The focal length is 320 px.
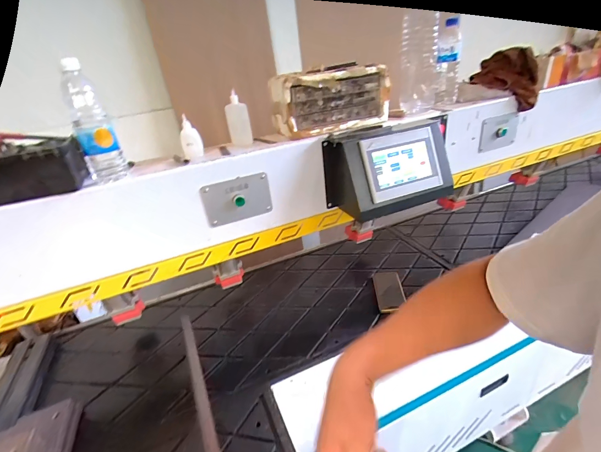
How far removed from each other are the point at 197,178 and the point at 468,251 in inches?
34.61

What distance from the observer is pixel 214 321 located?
0.929 metres

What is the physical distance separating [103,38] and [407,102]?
1.340 metres

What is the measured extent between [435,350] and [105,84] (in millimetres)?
1810

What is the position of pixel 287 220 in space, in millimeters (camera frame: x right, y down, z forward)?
(-32, -13, 787)

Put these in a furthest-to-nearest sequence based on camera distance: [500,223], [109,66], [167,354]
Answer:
[109,66] → [500,223] → [167,354]

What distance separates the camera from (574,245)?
11.76 inches

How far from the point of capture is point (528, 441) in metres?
1.253

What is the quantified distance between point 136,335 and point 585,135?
1.646m

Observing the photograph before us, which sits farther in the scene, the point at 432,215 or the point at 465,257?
the point at 432,215

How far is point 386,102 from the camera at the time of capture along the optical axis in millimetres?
797

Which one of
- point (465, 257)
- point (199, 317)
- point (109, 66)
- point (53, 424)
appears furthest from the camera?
point (109, 66)

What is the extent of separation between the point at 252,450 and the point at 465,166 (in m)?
0.929

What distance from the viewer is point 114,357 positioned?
82.7 cm

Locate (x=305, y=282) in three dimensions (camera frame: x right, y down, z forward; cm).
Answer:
(1.7, 18.0, 101.2)

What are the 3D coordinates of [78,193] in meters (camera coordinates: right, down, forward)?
(-0.427, -0.063, 0.610)

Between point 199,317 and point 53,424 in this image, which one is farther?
point 199,317

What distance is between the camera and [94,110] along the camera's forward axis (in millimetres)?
584

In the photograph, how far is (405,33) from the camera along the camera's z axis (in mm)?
838

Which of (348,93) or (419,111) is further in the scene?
(419,111)

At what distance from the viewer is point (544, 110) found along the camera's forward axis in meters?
1.019

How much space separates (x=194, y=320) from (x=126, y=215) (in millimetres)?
393

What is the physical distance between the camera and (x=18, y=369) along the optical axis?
79.0cm
